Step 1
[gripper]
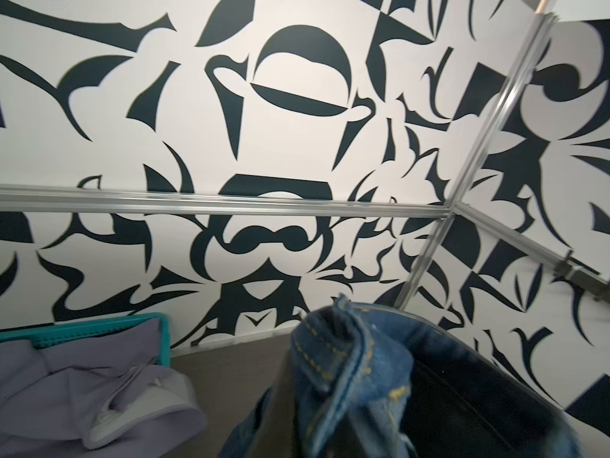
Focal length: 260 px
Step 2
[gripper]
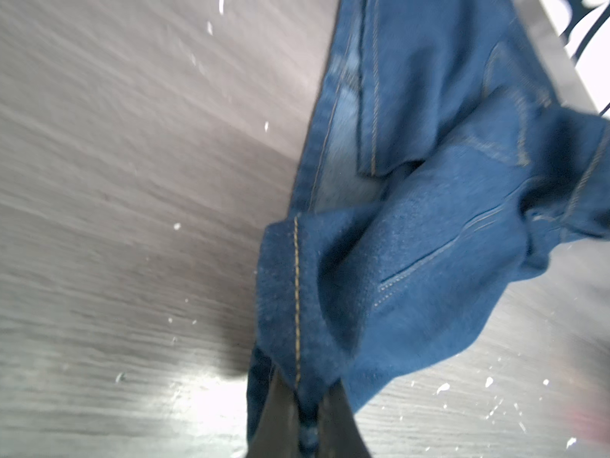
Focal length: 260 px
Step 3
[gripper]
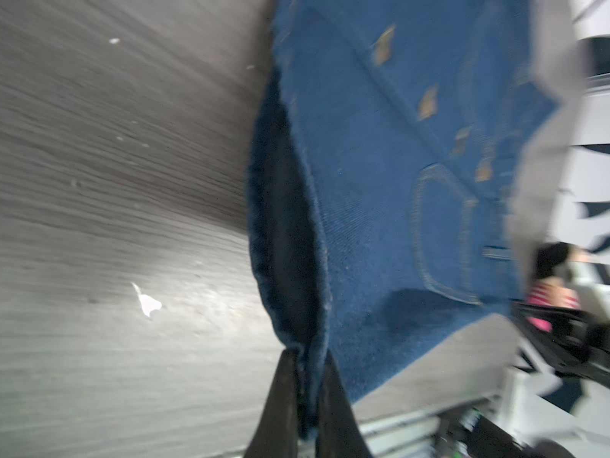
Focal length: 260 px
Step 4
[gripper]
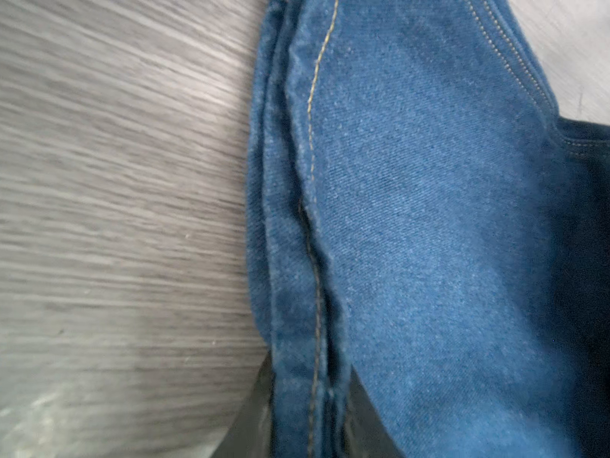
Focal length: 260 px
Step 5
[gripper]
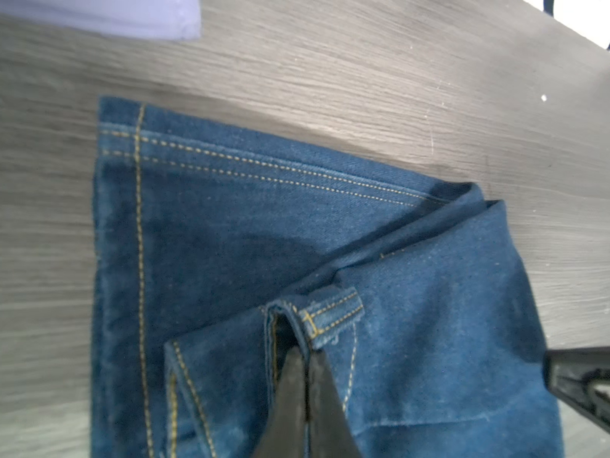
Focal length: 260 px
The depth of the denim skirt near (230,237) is 12.1 cm.
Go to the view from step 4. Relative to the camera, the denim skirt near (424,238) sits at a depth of 11.0 cm.
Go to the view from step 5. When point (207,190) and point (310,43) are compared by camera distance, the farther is point (310,43).
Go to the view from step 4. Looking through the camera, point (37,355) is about 7.0 cm away.
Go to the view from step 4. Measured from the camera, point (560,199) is 15.9 cm away.
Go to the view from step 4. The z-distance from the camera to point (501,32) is 13.5 cm.
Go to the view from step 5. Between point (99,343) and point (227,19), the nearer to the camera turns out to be point (99,343).
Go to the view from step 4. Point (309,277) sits 8.3 cm from the camera.
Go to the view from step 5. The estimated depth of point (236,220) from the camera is 12.3 cm.
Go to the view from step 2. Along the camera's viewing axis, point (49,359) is 10.2 cm out.
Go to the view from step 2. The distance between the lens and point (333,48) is 17.5 cm.
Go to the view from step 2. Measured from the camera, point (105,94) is 11.2 cm away.
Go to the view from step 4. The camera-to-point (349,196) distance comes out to 9.6 cm.
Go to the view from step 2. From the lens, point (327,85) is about 17.2 cm away.
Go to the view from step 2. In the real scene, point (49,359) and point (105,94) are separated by 10.6 cm, point to point.
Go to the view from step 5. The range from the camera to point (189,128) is 11.6 cm.
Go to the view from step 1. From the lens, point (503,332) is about 74.5 cm away.
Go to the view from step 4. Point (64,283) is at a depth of 7.2 cm.
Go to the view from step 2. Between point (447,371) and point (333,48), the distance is 26.3 cm.
